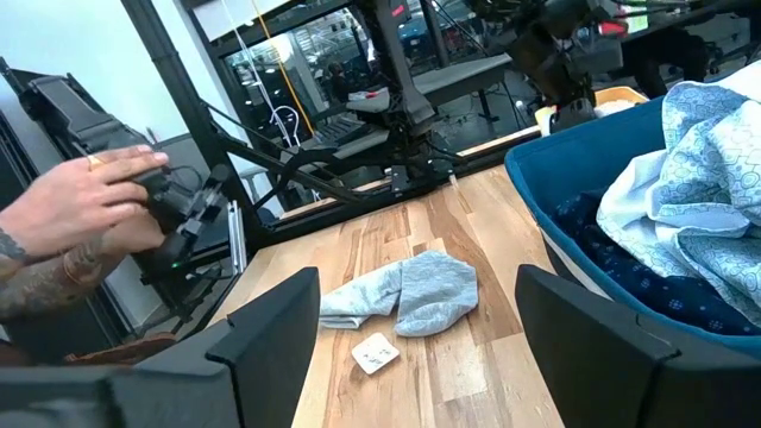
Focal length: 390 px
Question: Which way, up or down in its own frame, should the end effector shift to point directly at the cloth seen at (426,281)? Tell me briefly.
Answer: The gripper should go down.

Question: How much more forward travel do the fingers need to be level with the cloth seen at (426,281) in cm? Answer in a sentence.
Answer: Along the tool axis, the cloth seen at (426,281) sits beyond the tool tip by 27.4 cm.

